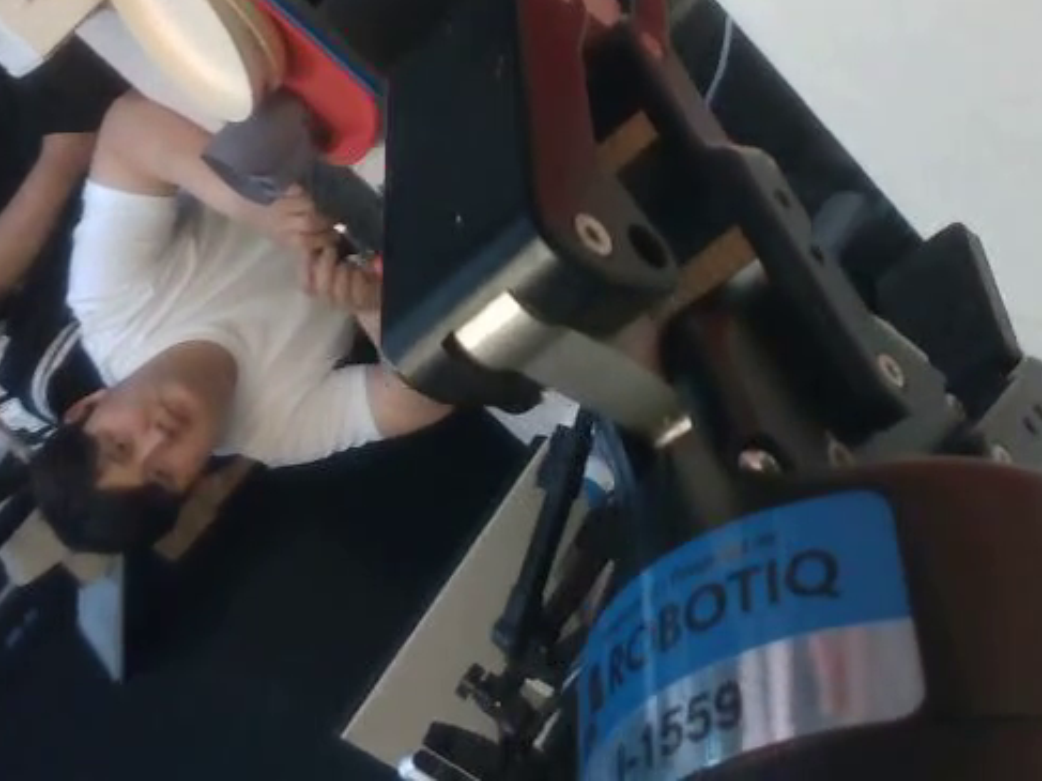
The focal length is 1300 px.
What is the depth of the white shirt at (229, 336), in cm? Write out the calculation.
Actual size ≈ 46.8 cm
Edge pixels: (75, 246), (373, 420)
Apparent size = √((373 − 75)² + (420 − 246)²) = 345 px
Depth = focal length × actual size ÷ apparent size = 1300 × 46.8 ÷ 345 = 176.3 cm
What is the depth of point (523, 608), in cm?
119.4
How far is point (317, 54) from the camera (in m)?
1.199
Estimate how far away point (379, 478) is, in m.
3.069
